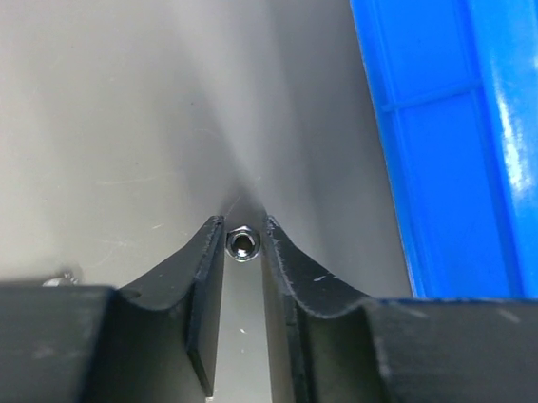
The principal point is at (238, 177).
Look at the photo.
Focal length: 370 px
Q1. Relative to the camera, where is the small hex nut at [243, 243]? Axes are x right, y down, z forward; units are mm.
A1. (2, 27, 150)

